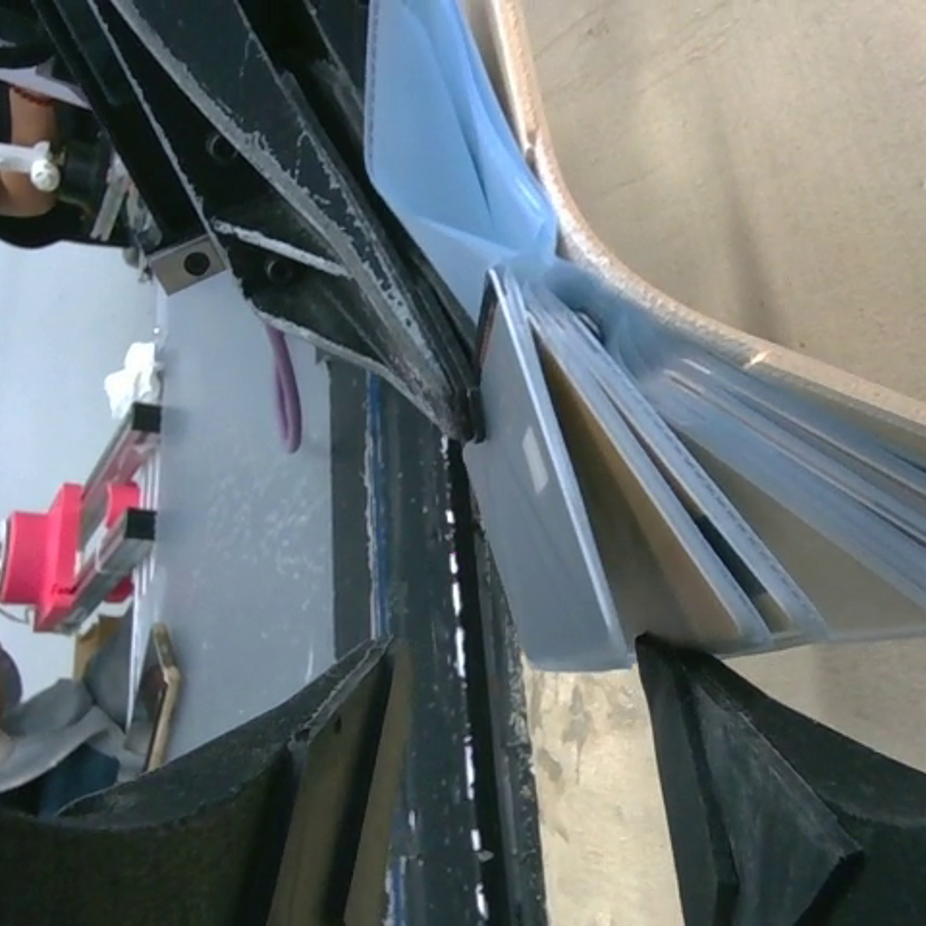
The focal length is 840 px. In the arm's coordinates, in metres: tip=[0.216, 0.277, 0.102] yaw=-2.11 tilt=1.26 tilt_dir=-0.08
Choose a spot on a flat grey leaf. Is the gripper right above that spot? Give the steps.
Flat grey leaf: pixel (537, 483)
Where the gripper would land: (841, 687)
Gap right in the picture: about 0.025 m, ignoring height (the point only appears left of the landing spot because of the viewpoint)
Gap up in the picture: about 0.027 m
Picture right, in the arm's axes = (cos(yaw), sin(yaw)) = (cos(-2.11), sin(-2.11)) = (-0.513, -0.858)
Picture up, in the arm's axes = (-sin(yaw), cos(yaw)) = (0.858, -0.513)
Move = gap right * picture right + gap up * picture up = 0.025 * (-0.513, -0.858) + 0.027 * (0.858, -0.513) = (0.010, -0.035) m
New position = tip + move = (0.216, 0.277) + (0.010, -0.035) = (0.226, 0.242) m
Length of the move = sqrt(0.010^2 + (-0.035)^2) = 0.036 m
Lined up (within 0.02 m)? 0.036 >= 0.02, so no
